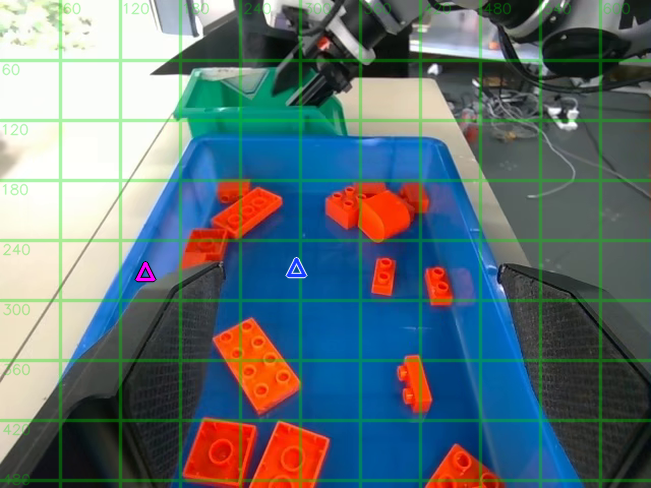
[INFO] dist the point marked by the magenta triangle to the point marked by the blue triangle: 11.1 cm.
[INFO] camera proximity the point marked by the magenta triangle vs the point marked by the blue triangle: The point marked by the magenta triangle.
